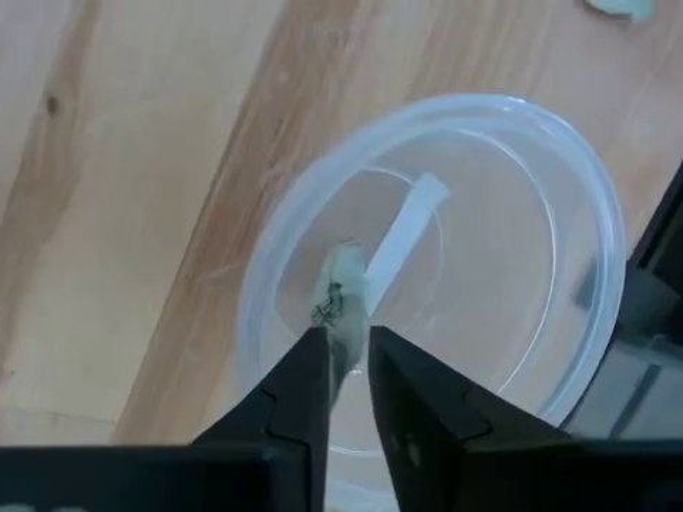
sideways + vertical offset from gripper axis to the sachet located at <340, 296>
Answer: 0.000 m to the left, 0.007 m up
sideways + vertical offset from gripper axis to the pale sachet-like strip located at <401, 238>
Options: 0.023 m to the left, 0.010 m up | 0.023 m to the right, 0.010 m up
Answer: 0.023 m to the right, 0.010 m up
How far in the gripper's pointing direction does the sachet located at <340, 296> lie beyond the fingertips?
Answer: 0.010 m
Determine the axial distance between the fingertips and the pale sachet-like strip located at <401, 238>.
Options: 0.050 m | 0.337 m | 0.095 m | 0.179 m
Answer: 0.050 m
